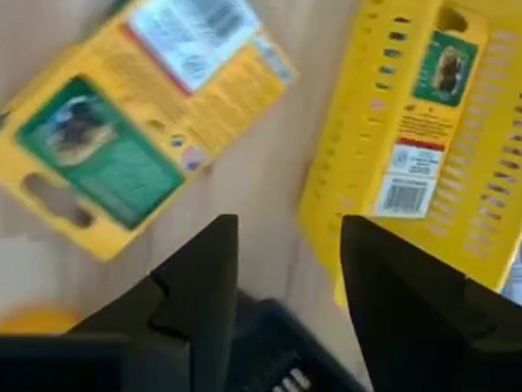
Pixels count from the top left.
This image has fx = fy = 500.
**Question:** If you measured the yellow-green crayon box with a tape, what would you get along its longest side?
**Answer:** Physically, the yellow-green crayon box is about 11.4 cm in length.

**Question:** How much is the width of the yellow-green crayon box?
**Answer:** The yellow-green crayon box is roughly 6.9 cm across.

